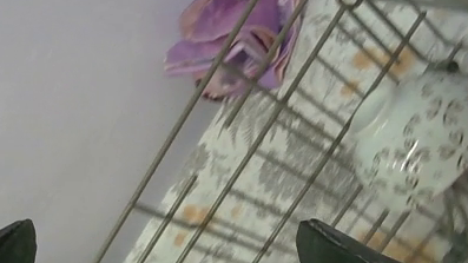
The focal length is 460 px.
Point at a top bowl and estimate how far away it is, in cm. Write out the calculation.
Location: (420, 130)
Edges: (378, 87), (463, 171)
Span in pixels = √((463 - 378)² + (171 - 87)²) = 120 px
Real span ≈ 8.8 cm
Depth = focal length · real span / span in pixels = 460 · 8.8 / 120 = 33.7 cm
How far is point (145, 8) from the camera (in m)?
0.657
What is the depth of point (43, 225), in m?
0.729
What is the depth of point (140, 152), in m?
0.747
